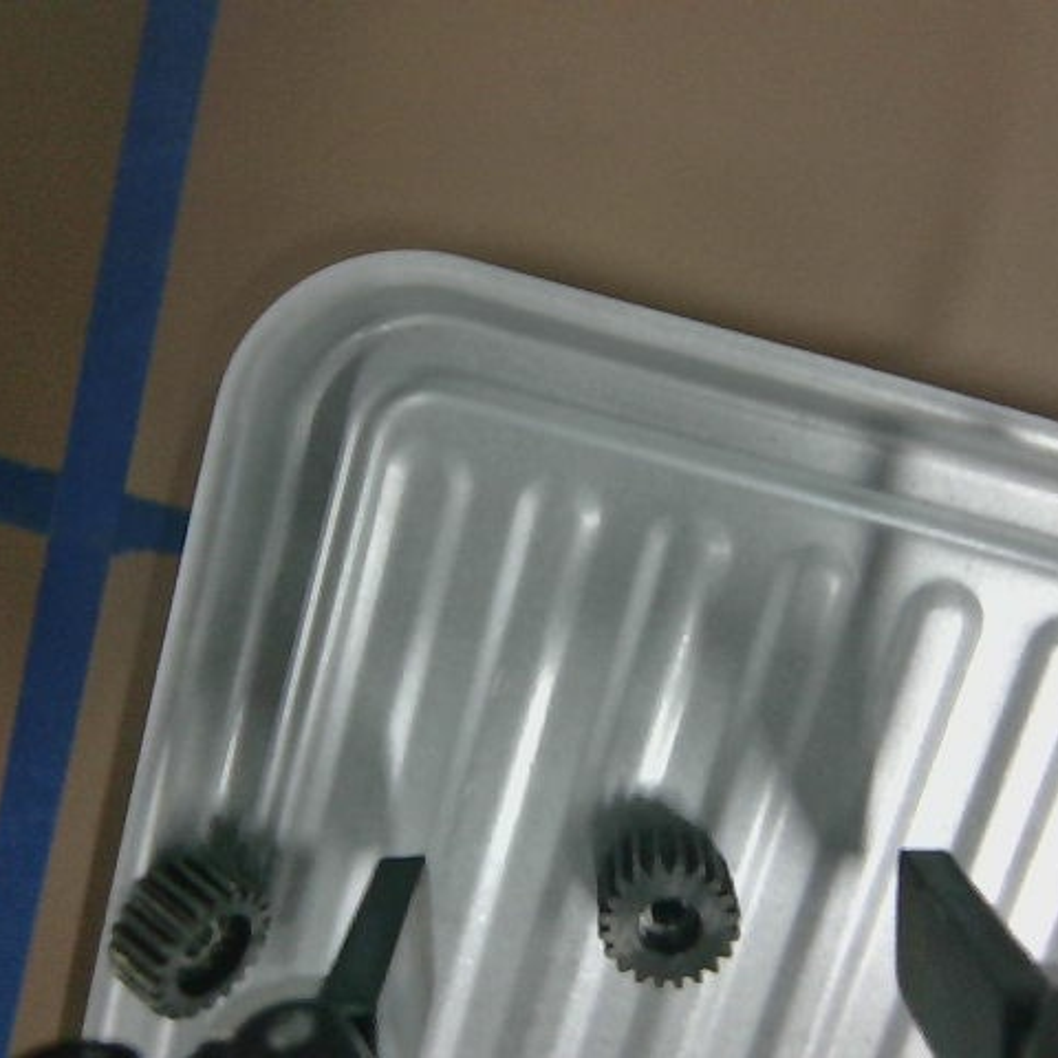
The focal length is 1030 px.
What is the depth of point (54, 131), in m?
0.151
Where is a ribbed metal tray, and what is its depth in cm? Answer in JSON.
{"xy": [547, 552], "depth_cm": 15.7}
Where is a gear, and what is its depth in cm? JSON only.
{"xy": [671, 915], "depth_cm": 15.7}
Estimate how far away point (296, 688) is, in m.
0.161
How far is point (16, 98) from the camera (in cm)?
15.1
